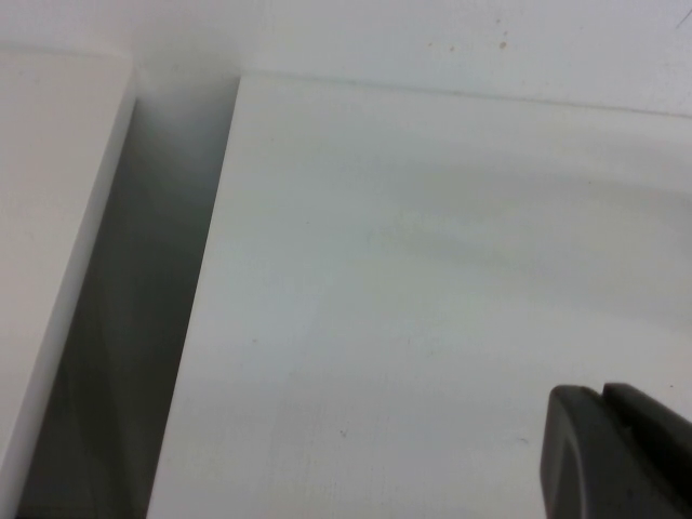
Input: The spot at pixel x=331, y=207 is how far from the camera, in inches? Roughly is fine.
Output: 17 in
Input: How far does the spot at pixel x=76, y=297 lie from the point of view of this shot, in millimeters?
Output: 388 mm
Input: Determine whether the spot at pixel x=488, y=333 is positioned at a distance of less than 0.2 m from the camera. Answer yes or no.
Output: no
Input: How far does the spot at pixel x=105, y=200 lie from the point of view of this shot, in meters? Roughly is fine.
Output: 0.46 m
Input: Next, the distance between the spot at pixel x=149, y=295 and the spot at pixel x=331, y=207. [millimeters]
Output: 379 mm
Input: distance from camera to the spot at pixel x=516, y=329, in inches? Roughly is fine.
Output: 15 in
